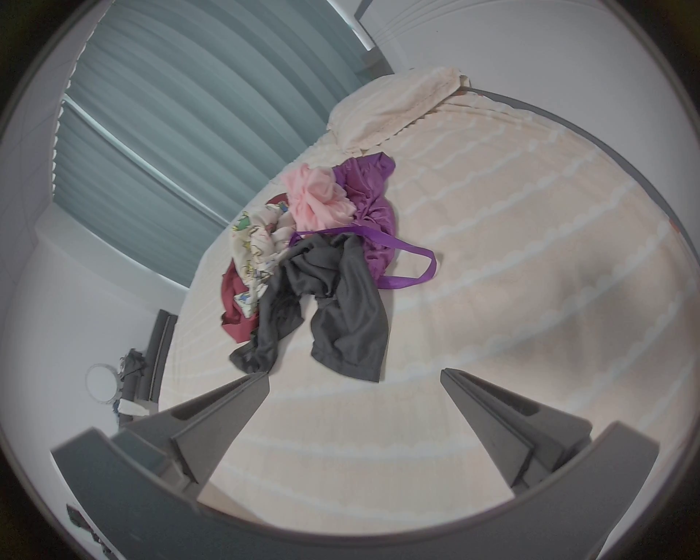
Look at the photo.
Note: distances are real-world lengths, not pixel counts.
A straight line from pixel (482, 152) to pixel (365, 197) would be 230 millimeters long.
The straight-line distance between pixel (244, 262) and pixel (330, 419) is 308 millimeters.
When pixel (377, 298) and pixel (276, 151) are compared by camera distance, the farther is pixel (276, 151).
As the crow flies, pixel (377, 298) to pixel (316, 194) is 200 millimeters.
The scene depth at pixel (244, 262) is 339 millimeters.
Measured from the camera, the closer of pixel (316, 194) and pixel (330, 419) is pixel (330, 419).
